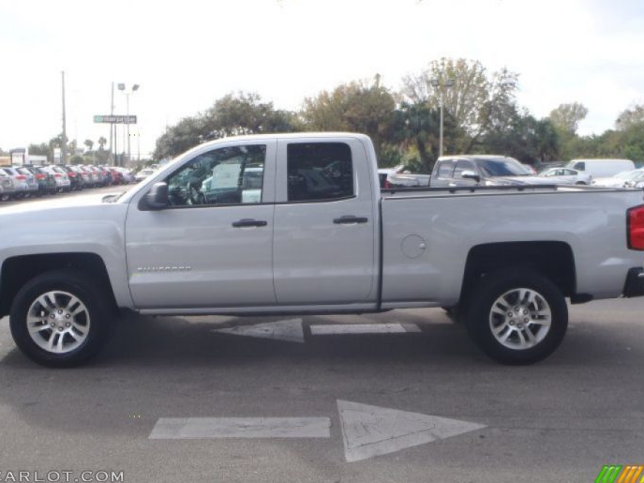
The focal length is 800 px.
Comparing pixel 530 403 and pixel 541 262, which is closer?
pixel 530 403

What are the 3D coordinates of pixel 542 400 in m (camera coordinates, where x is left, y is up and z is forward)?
(-1.67, -1.21, 6.08)

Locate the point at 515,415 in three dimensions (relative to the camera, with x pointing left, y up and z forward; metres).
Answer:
(-1.38, -1.25, 5.73)

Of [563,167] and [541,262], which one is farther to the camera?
[563,167]

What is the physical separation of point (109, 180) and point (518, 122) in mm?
29787

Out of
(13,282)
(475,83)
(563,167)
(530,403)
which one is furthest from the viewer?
(475,83)

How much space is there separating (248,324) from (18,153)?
241ft

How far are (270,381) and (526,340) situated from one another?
7.43 feet

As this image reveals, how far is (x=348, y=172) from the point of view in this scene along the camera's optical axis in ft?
23.1

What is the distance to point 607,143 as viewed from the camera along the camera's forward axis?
7190 cm

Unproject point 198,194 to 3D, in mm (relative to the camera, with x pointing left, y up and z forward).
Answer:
(1089, 413, 6995)

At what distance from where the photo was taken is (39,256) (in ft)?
22.8

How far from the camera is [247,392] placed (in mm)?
6318

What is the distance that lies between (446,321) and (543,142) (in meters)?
52.1

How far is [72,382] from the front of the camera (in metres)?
6.61

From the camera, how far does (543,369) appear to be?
22.8ft

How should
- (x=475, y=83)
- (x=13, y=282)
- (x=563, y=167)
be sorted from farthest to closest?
(x=475, y=83), (x=563, y=167), (x=13, y=282)

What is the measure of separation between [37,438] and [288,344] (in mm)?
3054

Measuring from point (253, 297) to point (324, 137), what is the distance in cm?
158

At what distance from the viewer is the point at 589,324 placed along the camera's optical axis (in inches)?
346

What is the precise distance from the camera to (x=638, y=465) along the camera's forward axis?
484cm

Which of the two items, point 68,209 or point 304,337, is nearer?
point 68,209

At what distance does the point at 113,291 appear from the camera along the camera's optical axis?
6903 millimetres
